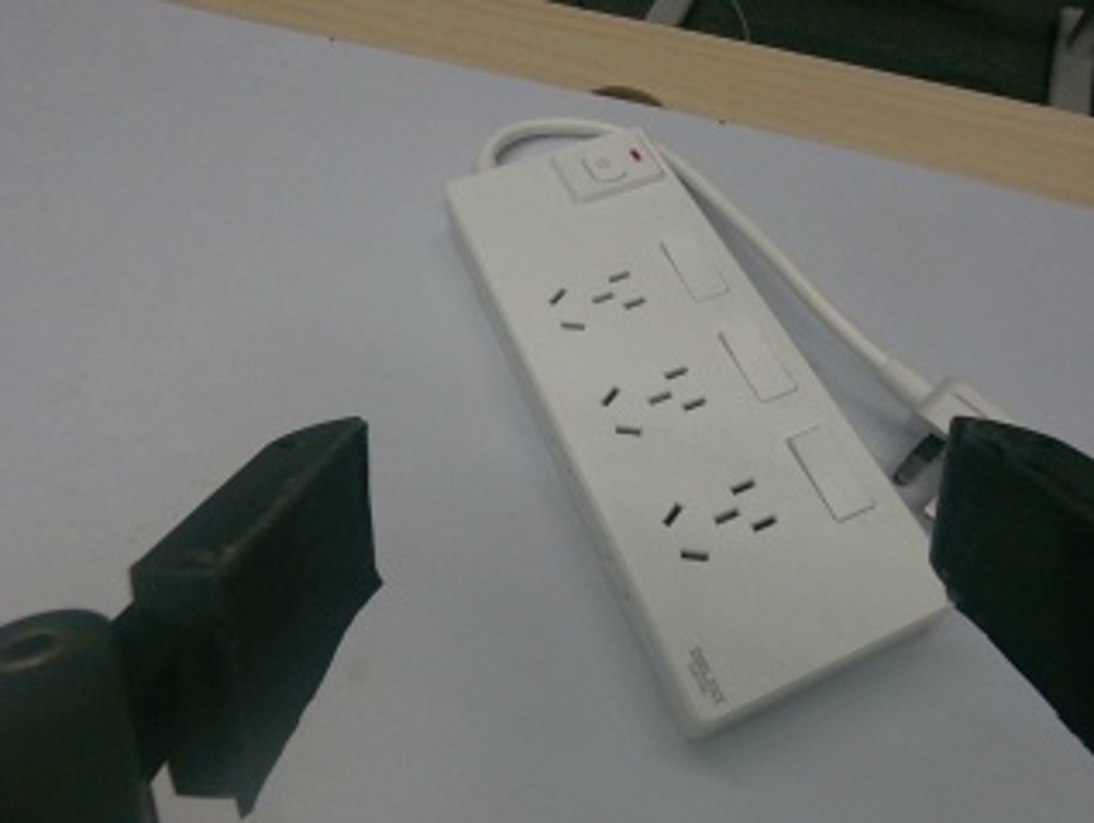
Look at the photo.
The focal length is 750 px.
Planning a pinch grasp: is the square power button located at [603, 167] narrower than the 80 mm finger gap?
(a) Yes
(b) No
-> a
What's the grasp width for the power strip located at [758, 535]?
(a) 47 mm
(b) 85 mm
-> b
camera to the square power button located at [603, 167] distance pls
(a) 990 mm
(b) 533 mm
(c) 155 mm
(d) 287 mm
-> d
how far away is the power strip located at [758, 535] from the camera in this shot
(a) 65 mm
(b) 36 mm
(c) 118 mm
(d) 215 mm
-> d
